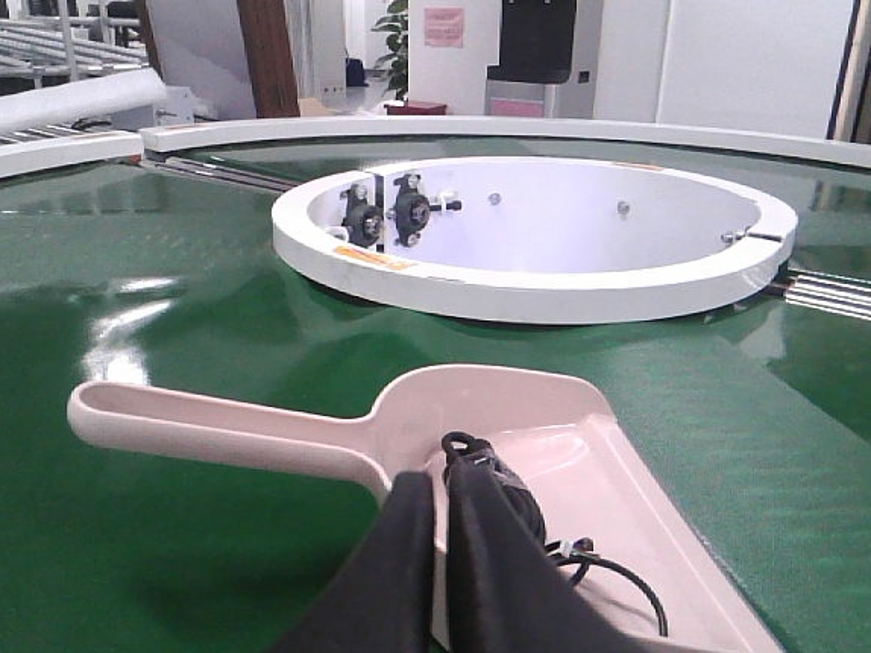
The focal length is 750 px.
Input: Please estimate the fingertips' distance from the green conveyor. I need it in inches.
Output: My estimate: 11.0 inches.
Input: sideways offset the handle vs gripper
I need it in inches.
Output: I'd say 4.6 inches left.
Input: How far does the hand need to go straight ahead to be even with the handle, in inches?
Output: Approximately 6.7 inches.
